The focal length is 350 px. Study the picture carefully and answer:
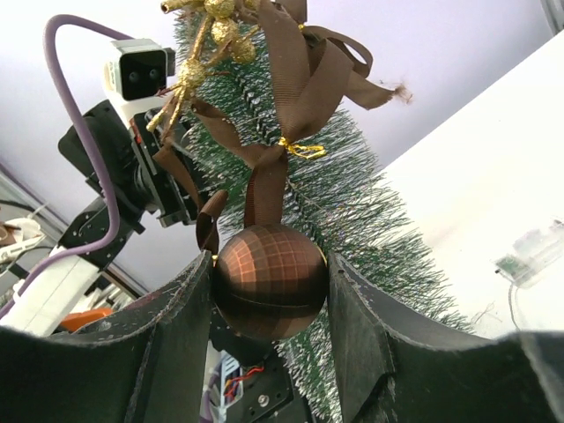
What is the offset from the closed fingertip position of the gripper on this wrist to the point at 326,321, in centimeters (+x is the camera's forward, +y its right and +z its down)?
(5.7, 3.0, 4.4)

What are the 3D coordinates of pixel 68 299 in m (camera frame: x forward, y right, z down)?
(0.396, -0.248, 0.098)

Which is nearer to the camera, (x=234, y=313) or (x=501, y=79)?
(x=234, y=313)

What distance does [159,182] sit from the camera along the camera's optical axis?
29.3cm

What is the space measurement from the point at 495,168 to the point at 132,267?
71.5 cm

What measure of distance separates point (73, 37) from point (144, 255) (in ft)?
1.421

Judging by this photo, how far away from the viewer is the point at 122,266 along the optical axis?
0.764 meters

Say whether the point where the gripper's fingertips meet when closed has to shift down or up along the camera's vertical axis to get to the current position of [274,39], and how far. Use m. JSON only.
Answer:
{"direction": "up", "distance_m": 0.098}

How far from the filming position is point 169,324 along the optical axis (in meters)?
0.078

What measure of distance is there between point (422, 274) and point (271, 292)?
13.7 cm

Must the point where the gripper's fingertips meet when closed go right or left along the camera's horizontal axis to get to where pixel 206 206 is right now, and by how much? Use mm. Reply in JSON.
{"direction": "left", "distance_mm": 36}

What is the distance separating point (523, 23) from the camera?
66.8cm

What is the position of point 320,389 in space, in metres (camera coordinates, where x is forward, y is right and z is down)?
(0.219, 0.024, 0.112)

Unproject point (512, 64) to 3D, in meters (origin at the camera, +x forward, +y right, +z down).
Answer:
(0.696, 0.470, -0.305)

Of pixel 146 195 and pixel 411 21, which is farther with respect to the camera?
pixel 411 21

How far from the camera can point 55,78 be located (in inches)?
8.76

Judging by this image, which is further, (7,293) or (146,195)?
(7,293)

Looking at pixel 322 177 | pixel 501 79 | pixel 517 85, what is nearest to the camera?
pixel 322 177

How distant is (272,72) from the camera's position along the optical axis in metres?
0.153

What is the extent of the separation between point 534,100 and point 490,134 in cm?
8.0

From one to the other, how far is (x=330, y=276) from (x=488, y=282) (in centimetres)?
29.7

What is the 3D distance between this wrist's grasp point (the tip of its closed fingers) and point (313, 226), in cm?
8.0

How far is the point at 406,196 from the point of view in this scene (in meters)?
0.556

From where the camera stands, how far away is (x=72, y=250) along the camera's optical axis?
35.0cm

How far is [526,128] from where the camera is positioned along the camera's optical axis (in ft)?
1.584

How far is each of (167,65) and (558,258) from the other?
39.6cm

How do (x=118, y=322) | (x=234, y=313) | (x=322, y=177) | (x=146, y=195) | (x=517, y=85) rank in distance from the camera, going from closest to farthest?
(x=118, y=322) < (x=234, y=313) < (x=322, y=177) < (x=146, y=195) < (x=517, y=85)
